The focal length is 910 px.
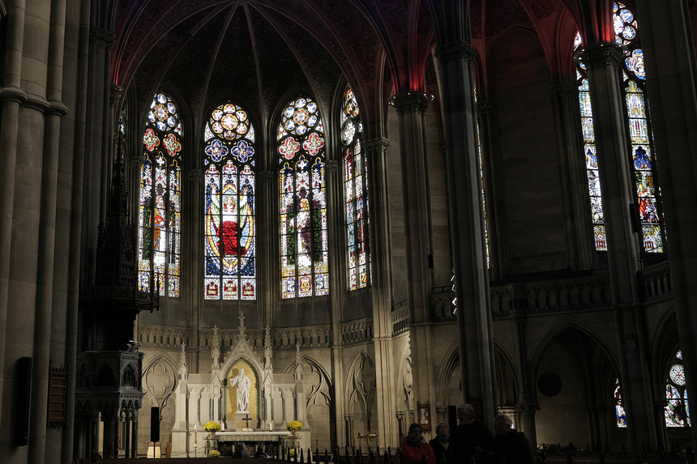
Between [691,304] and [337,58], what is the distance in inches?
746

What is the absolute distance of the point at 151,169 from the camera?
108ft

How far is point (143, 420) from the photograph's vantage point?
31.2m

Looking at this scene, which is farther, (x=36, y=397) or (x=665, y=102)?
(x=665, y=102)

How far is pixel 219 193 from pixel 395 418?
37.0ft

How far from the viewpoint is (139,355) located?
19935mm

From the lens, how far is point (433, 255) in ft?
94.7

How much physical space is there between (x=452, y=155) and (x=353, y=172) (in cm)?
1059

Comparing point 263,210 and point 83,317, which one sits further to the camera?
point 263,210

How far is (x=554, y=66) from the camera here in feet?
90.8

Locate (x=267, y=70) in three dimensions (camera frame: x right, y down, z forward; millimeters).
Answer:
(-3110, -6200, 34275)

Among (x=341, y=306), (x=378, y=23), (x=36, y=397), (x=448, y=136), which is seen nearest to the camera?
(x=36, y=397)

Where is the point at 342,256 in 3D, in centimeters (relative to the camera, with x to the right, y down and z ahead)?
(-25, 86, 3276)

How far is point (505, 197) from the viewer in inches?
1115

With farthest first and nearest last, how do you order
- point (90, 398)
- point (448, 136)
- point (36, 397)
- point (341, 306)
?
point (341, 306) → point (448, 136) → point (90, 398) → point (36, 397)

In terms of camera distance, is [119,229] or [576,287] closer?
[119,229]

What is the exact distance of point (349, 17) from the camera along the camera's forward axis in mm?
29615

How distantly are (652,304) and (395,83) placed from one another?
9.53 meters

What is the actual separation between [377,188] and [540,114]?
18.5 feet

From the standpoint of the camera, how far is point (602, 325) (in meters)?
24.6

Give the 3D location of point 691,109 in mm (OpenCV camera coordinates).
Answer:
(5063, -1839, 14045)

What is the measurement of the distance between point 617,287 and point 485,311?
12.4ft

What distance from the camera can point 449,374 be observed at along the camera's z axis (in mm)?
26038
